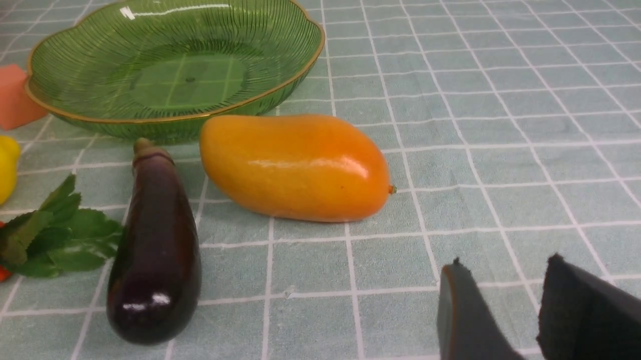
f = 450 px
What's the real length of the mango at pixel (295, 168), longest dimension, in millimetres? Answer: 110 mm
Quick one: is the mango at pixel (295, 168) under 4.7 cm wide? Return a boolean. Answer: False
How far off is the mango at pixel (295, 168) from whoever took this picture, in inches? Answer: 10.0 in
